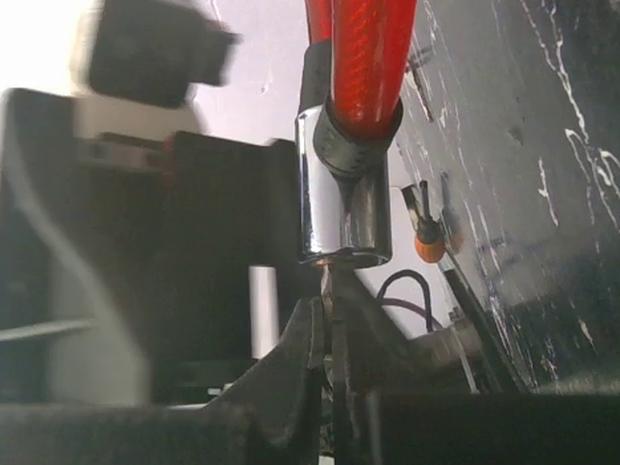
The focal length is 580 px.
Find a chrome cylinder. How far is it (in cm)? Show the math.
Position in the image: (345, 206)
Edges: (299, 188), (387, 185)
Apparent span = √((387 − 299)² + (188 − 185)²) = 88 px
Actual span ≈ 2.2 cm
Distance from the camera = focal length × actual span / apparent span = 580 × 2.2 / 88 = 14.5 cm
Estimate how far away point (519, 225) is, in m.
0.165
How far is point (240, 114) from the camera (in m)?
0.671
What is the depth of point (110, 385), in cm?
13.6
